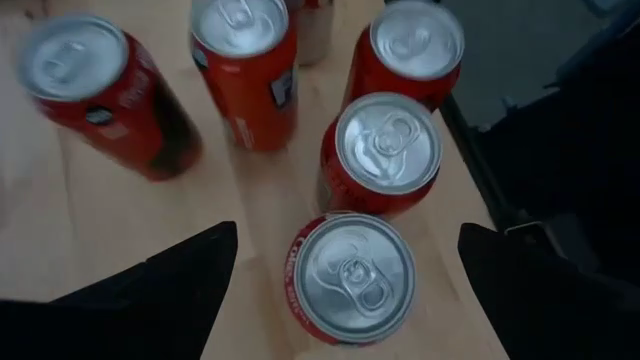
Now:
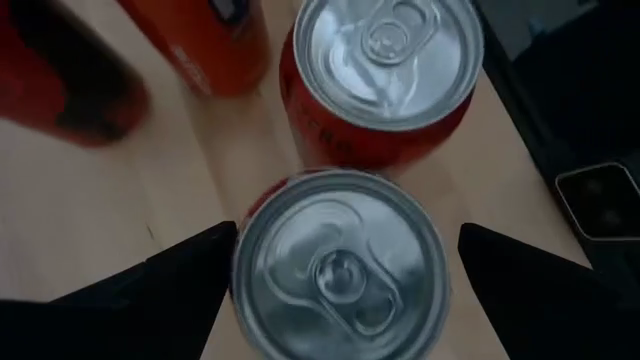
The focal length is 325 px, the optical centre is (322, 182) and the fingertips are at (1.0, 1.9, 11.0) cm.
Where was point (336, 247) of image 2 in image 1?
[354, 257]
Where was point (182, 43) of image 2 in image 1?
[245, 117]
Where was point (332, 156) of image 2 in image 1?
[350, 204]
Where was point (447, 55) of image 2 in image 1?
[423, 151]
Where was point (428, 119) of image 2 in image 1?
[410, 188]
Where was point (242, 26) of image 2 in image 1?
[286, 107]
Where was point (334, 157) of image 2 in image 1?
[351, 205]
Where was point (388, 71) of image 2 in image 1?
[388, 159]
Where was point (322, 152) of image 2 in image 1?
[344, 201]
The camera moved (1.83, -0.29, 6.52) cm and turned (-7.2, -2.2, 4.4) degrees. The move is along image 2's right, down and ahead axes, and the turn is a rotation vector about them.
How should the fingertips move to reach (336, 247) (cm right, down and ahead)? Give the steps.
Match in image 1: (354, 257)
Lens distortion: small
With the camera's turn undone = (354, 257) rotated by (7.2, 2.2, -4.4) degrees = (370, 212)
Parallax in y = 212 - 247 = -35 px
Pixels from centre = 212 - 182 = 30 px
Depth = (focal length * move down - pixels from centre * move ahead) / parallax = (325 * (-0.29) - 30 * 6.52) / (-35) = (-94.25 - 195.6) / (-35) = -289.85 / (-35) = 8.3 cm
Right of the camera = (x - centre x) * depth / focal length = (336 - 322) * 8.3 / 325 = 0.4 cm
Down from the camera = (y - centre y) * depth / focal length = (247 - 182) * 8.3 / 325 = 1.7 cm
Offset = (right, down, depth) - fingertips = (0.4, 1.7, 8.3) - (1.0, 1.9, 11.0) = (-0.6, -0.2, -2.7) cm
Between the fingers? maybe
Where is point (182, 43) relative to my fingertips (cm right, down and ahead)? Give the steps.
Match in image 1: (245, 117)
Lens distortion: small
With the camera's turn undone = (245, 117) rotated by (7.2, 2.2, -4.4) degrees = (249, 80)
Parallax in x = 249 - 182 = 67 px
Pixels from centre = 249 - 322 = -73 px
Depth = (focal length * move right - pixels from centre * move ahead) / parallax = (325 * 1.83 - (-73) * 6.52) / 67 = (594.75 - (-475.96)) / 67 = 1070.71 / 67 = 16.0 cm
Right of the camera = (x - centre x) * depth / focal length = (182 - 322) * 16.0 / 325 = -6.9 cm
Down from the camera = (y - centre y) * depth / focal length = (43 - 182) * 16.0 / 325 = -6.8 cm
Offset = (right, down, depth) - fingertips = (-6.9, -6.8, 16.0) - (1.0, 1.9, 11.0) = (-7.9, -8.7, 5.0) cm
Between the fingers? no
